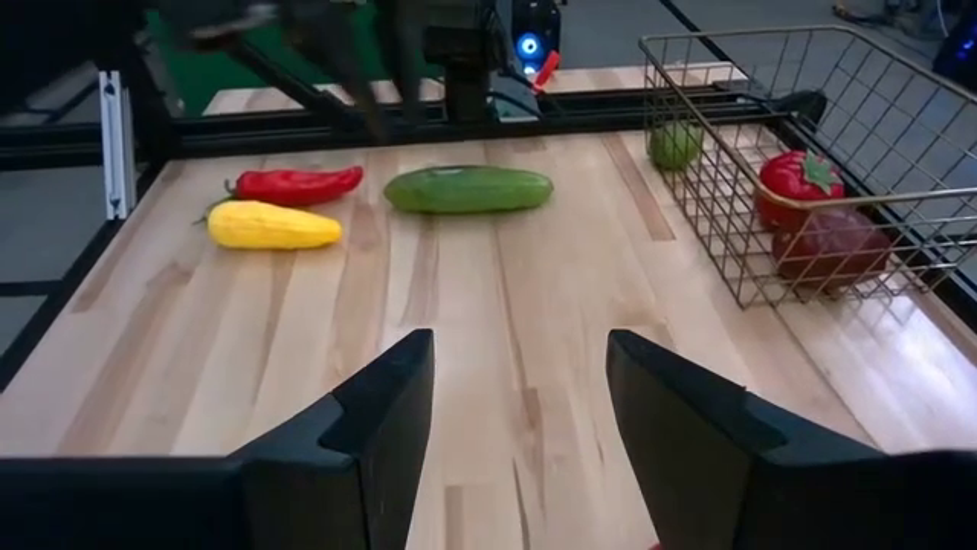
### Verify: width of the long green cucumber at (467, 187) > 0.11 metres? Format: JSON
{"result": false}

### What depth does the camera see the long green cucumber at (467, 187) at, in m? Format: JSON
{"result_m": 0.472}

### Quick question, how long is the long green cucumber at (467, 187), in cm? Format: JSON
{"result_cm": 16.5}

